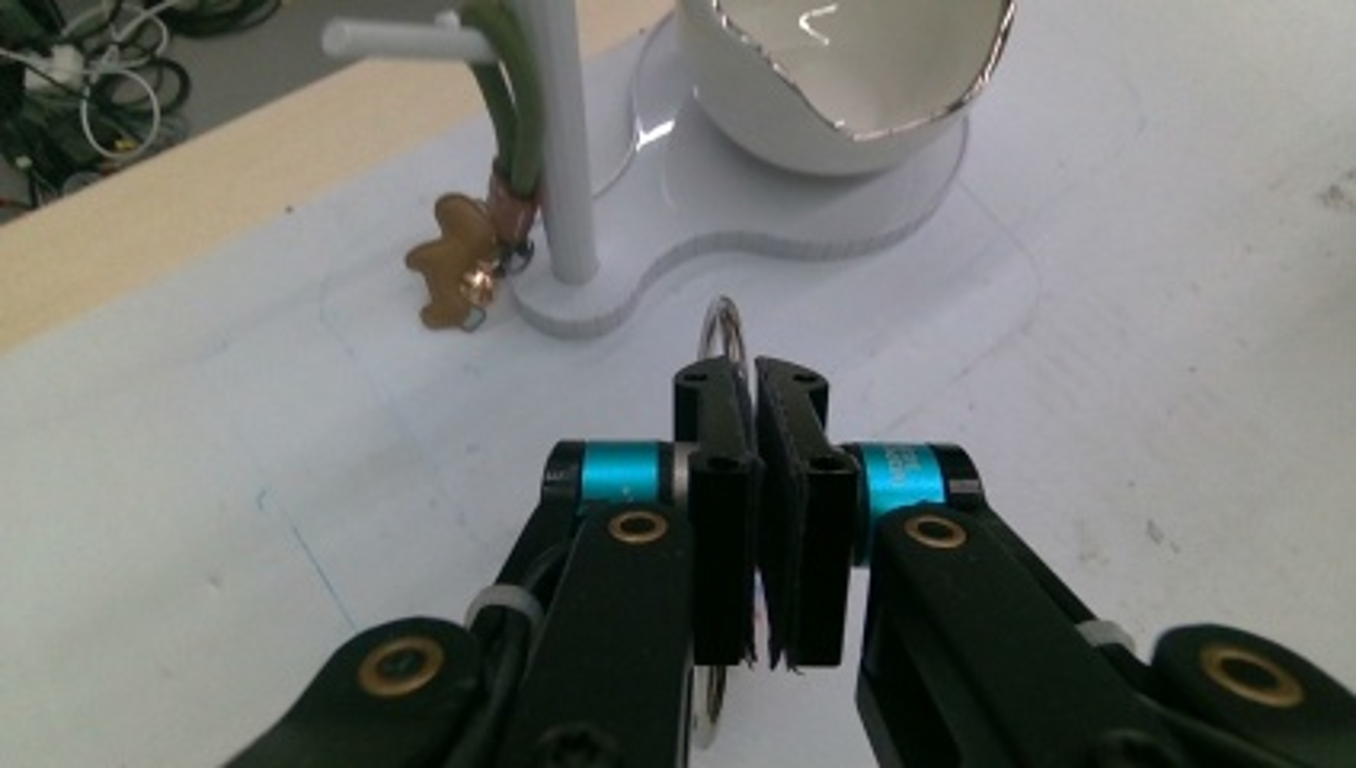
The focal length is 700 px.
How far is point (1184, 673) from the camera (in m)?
0.056
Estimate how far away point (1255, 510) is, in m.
0.296
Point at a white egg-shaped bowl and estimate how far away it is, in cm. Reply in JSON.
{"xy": [839, 81], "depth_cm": 32.8}
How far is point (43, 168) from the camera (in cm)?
101.6
